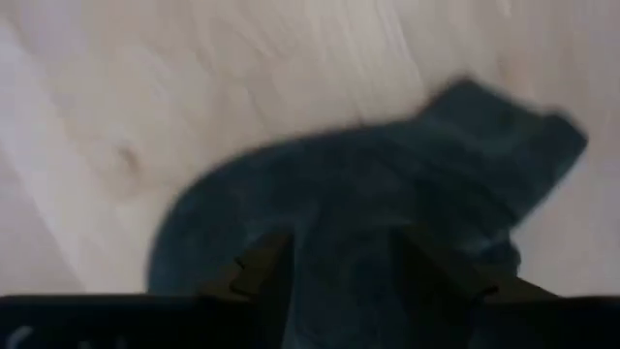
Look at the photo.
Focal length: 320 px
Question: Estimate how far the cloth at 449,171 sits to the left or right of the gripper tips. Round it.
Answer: Right by 0.04 m

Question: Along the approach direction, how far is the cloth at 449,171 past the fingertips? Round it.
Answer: 0.02 m

